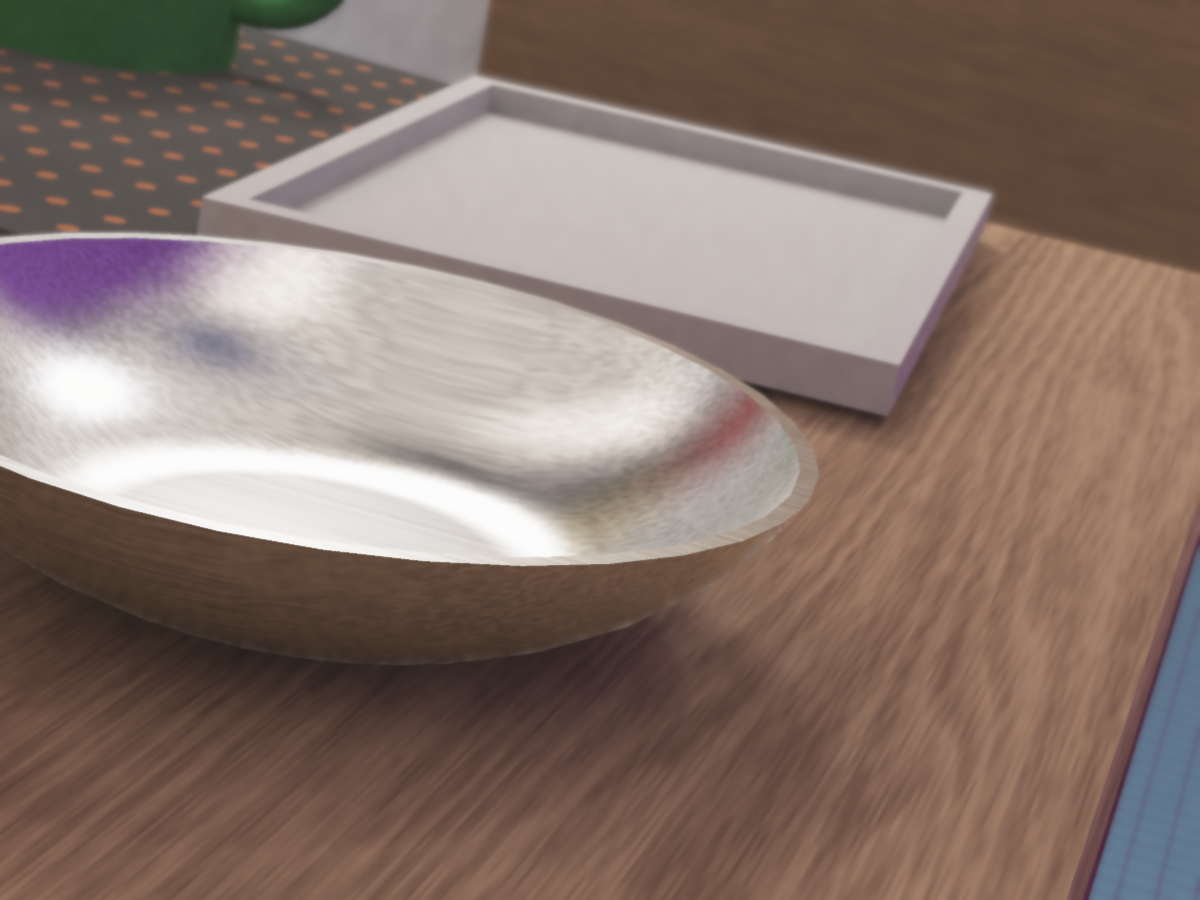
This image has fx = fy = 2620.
Prompt: I want to know how far the bowl at (364, 451) is from the camera. Reply in plain English.
Response: In this image, the depth of the bowl at (364, 451) is roughly 46.1 cm.

Prompt: Is the spot at (746, 265) nearer to the camera than the spot at (536, 551), or the other way round? Reply in plain English.
Response: Checking the spot at (536, 551) against the spot at (746, 265), the one with less depth is the spot at (536, 551).

Prompt: Please tell me the depth of the tray at (639, 229) as seen from the camera. Reply in plain English.
Response: The tray at (639, 229) lies at roughly 67.0 cm from the camera.

Prompt: I'd like the distance from the camera to the spot at (152, 526). Reply in plain English.
Response: The spot at (152, 526) lies at roughly 33.9 cm from the camera.

